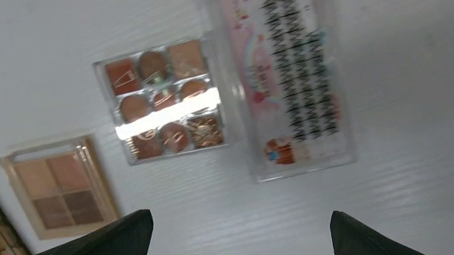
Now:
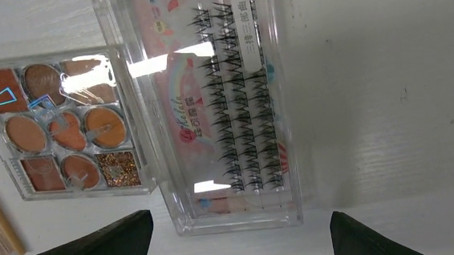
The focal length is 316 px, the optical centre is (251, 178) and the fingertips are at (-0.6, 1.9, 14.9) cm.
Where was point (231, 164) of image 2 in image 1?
[294, 117]
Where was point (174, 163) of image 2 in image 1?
[248, 122]
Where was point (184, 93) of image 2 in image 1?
[255, 62]
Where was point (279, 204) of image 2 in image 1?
[335, 149]
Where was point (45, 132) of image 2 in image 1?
[150, 105]
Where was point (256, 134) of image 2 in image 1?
[313, 88]
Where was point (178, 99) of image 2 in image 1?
[251, 68]
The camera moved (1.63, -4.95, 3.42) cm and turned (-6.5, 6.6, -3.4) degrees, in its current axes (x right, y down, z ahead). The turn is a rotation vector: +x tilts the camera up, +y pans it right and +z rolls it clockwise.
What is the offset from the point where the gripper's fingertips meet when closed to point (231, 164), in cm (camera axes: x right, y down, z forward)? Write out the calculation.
Same point in image 1: (294, 117)
Lens distortion: small
Without the rotation = (294, 117) rotated by (6.5, -6.6, 3.4) degrees = (263, 81)
Parallax in y = 81 - 164 = -83 px
Pixels from centre = 81 - 178 = -97 px
Depth = (focal length · move down - pixels from centre · move ahead) / parallax = (316 · (-4.95) - (-97) · 3.42) / (-83) = (-1564.2 - (-331.74)) / (-83) = -1232.46 / (-83) = 14.8 cm
Right of the camera = (x - centre x) · depth / focal length = (231 - 251) · 14.8 / 316 = -0.9 cm
Down from the camera = (y - centre y) · depth / focal length = (164 - 178) · 14.8 / 316 = -0.7 cm
From the fingertips = (right, down, depth) - fingertips = (-0.9, -0.7, 14.8) - (-0.6, 1.9, 14.9) = (-0.3, -2.6, -0.1) cm
Between the fingers? no
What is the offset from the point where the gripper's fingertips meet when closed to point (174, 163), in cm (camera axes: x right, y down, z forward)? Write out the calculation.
Same point in image 1: (248, 122)
Lens distortion: small
Without the rotation = (248, 122) rotated by (6.5, -6.6, 3.4) degrees = (215, 82)
Parallax in y = 82 - 163 = -81 px
Pixels from centre = 82 - 178 = -96 px
Depth = (focal length · move down - pixels from centre · move ahead) / parallax = (316 · (-4.95) - (-96) · 3.42) / (-81) = (-1564.2 - (-328.32)) / (-81) = -1235.88 / (-81) = 15.3 cm
Right of the camera = (x - centre x) · depth / focal length = (174 - 251) · 15.3 / 316 = -3.7 cm
Down from the camera = (y - centre y) · depth / focal length = (163 - 178) · 15.3 / 316 = -0.7 cm
From the fingertips = (right, down, depth) - fingertips = (-3.7, -0.7, 15.3) - (-0.6, 1.9, 14.9) = (-3.1, -2.6, 0.4) cm
Between the fingers? no
